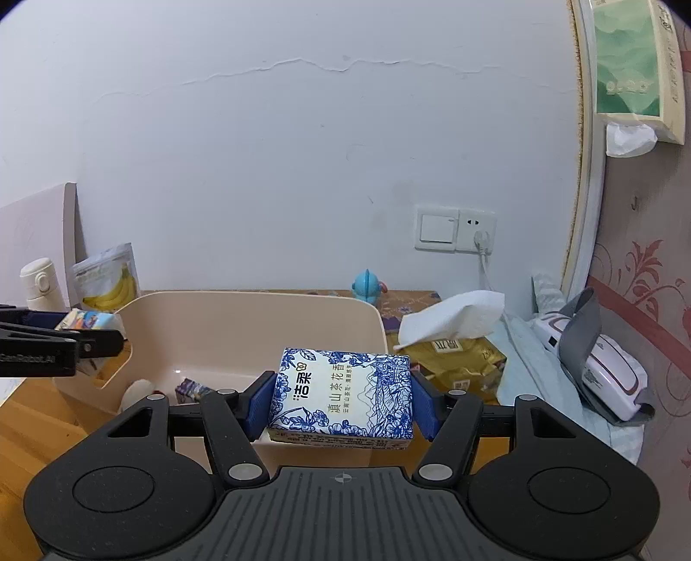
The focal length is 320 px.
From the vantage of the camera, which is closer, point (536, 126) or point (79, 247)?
point (536, 126)

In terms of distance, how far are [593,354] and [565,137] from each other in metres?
0.477

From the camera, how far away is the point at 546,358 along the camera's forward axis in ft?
1.289

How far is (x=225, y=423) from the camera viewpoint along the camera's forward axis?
0.077m

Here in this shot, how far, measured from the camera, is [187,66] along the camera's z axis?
45.5 cm

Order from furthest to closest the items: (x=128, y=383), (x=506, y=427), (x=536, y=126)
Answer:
(x=536, y=126) → (x=128, y=383) → (x=506, y=427)

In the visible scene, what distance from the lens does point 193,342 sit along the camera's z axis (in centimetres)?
38.1

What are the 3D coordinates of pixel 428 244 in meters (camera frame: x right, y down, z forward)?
(0.172, -0.119, 0.628)

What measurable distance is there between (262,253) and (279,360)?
31.8cm

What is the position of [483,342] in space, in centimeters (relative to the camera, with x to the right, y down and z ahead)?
(16.7, 4.7, 35.6)

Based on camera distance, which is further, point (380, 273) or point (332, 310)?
point (380, 273)

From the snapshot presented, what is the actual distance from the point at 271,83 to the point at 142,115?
28.5 centimetres

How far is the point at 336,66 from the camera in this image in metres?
0.477

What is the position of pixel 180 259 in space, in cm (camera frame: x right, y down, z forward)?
(-35.4, -9.6, 63.6)

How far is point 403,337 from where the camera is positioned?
13.90 inches

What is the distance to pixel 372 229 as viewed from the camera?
0.618 metres

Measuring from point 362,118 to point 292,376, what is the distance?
1.783ft

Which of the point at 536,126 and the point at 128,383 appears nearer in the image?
the point at 128,383

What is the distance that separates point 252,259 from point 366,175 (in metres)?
0.283

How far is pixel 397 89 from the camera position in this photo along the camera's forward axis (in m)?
0.497

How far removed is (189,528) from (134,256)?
75.8cm

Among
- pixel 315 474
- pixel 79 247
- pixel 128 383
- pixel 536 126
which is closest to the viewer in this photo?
pixel 315 474

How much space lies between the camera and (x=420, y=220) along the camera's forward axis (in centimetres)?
60.8
